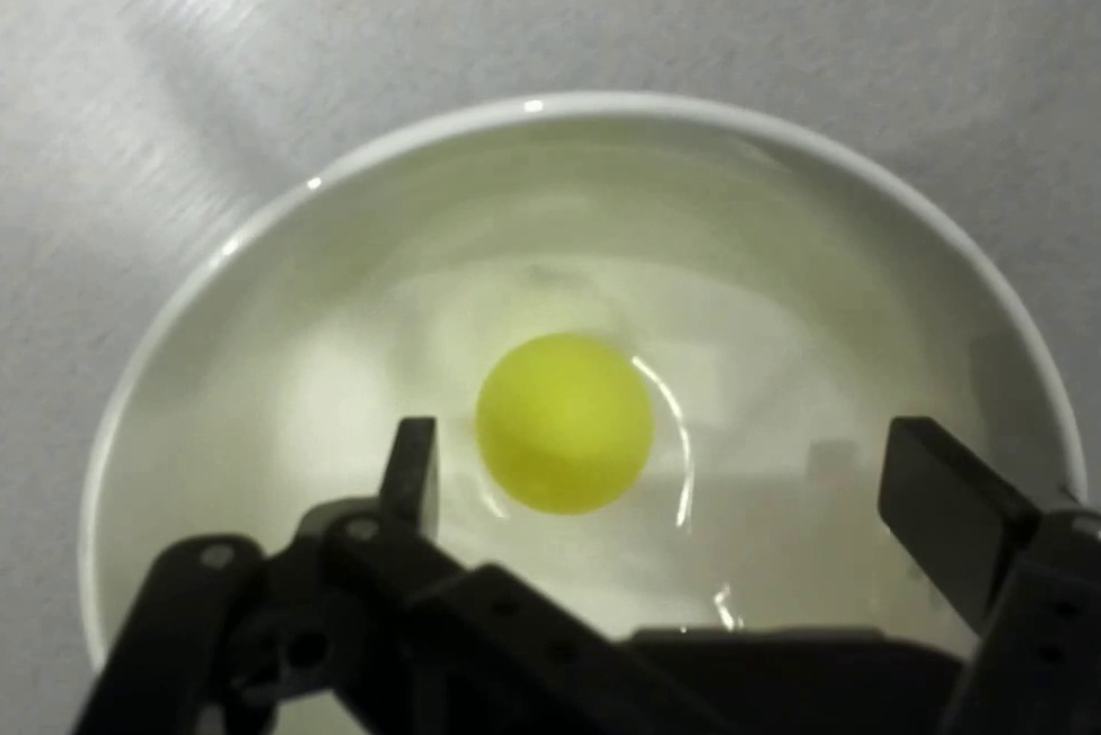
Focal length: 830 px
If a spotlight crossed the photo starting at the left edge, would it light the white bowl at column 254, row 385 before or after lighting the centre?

Before.

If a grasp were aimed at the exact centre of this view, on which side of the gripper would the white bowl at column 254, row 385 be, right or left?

Left.

